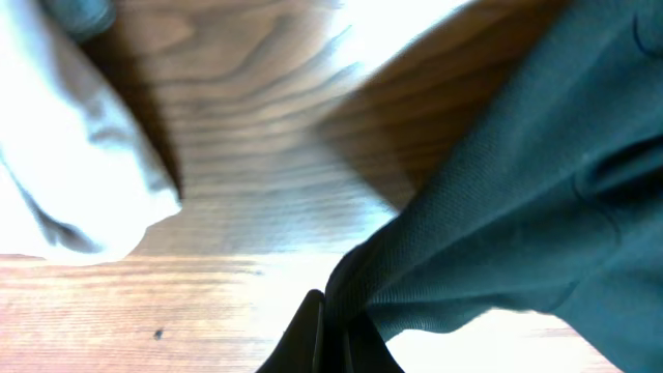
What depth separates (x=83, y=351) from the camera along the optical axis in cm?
22.9

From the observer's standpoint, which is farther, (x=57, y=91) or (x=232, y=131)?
(x=232, y=131)

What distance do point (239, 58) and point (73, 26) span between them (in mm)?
56

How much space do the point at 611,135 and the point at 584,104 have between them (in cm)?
2.3

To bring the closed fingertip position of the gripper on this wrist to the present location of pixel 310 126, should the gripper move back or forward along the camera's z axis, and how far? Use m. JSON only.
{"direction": "forward", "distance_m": 0.061}

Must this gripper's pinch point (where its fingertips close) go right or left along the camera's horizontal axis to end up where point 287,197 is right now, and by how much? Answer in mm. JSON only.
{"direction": "left", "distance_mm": 23}

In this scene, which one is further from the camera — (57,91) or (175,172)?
(175,172)

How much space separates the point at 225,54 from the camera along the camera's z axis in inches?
5.55

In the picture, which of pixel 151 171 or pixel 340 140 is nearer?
pixel 151 171

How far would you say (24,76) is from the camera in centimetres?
9.9

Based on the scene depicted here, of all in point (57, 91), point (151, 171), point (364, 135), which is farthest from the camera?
point (364, 135)

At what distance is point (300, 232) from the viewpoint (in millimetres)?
185

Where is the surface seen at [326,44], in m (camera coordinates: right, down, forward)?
(-0.003, -0.060, 0.140)

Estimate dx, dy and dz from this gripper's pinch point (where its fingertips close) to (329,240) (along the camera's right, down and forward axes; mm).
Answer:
(-1, -4, 93)

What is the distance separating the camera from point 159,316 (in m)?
0.214

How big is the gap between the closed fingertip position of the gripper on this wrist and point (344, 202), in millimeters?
85

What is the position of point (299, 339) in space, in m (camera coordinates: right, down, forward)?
(-0.006, 0.030, 0.065)

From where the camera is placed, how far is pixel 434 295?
205 millimetres

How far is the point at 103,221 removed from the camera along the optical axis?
0.471ft

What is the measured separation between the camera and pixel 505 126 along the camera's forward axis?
0.158 m

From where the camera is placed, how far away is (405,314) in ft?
0.708

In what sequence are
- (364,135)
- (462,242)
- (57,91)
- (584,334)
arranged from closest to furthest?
(57,91), (364,135), (462,242), (584,334)

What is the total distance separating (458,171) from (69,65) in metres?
0.159

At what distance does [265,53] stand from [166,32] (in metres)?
0.041

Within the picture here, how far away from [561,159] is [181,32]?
18.7 centimetres

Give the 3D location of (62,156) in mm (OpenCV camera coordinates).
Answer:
(-95, -11, 117)

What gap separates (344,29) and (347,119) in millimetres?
38
